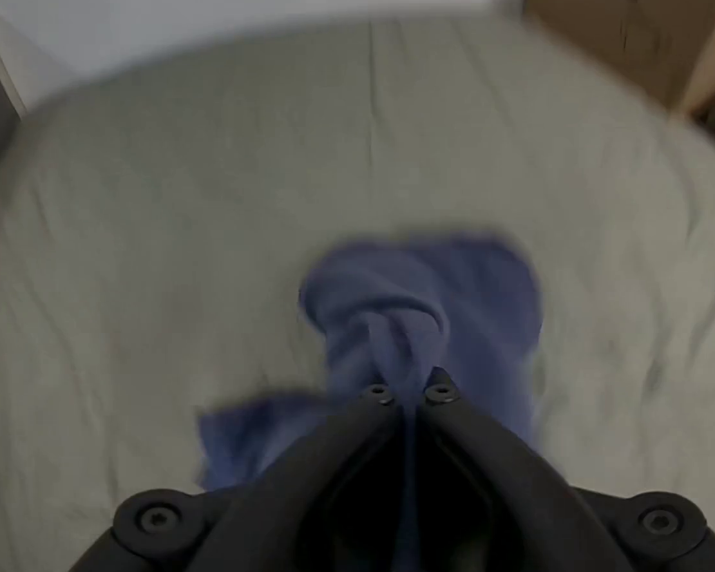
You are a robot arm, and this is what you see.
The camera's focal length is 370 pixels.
far object the spot at (596, 428) vs the spot at (348, 82): The spot at (348, 82).
lens-to-spot at (578, 169) distance: 39.7 centimeters.
measured depth of the spot at (122, 252): 37.5 centimeters.
the spot at (653, 66) depth value: 48.1 centimeters.
the spot at (270, 194) depth estimate: 40.3 centimeters.
the spot at (571, 509) distance to camera: 5.0 centimeters.
the spot at (270, 194) to the spot at (596, 428) dist: 40.3 centimeters.
